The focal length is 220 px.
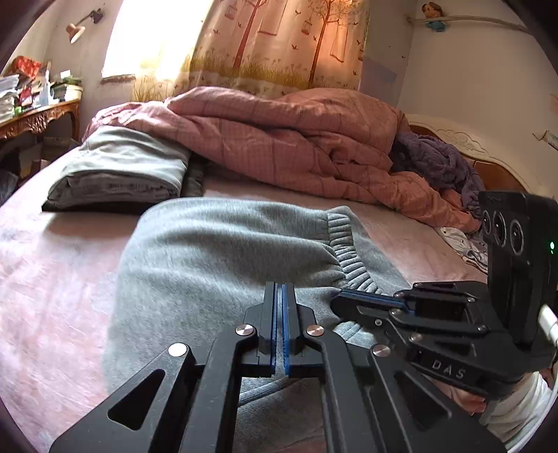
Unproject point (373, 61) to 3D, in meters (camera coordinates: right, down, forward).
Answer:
(0.749, -1.350, 1.157)

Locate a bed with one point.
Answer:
[52,264]

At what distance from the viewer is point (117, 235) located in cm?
24.4

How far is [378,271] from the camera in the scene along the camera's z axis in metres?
0.236

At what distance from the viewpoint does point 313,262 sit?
169 millimetres

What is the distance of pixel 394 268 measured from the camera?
0.245 m

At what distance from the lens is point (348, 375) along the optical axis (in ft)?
0.170

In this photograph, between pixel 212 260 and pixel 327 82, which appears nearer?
pixel 212 260

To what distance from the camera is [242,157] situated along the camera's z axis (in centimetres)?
44.1

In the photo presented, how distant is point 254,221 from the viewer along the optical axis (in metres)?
0.187

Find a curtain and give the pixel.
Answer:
[279, 41]

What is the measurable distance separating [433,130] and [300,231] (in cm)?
160.3

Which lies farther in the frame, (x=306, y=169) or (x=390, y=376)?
(x=306, y=169)

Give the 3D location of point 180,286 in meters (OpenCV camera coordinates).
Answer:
(-0.060, 0.033, 0.119)

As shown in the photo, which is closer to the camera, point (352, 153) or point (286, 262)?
point (286, 262)

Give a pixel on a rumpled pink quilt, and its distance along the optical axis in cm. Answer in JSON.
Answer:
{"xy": [279, 146], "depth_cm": 45.5}

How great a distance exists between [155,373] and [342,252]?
172mm

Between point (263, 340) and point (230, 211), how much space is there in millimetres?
133

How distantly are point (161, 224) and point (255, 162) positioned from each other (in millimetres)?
328

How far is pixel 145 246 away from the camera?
14.1 centimetres
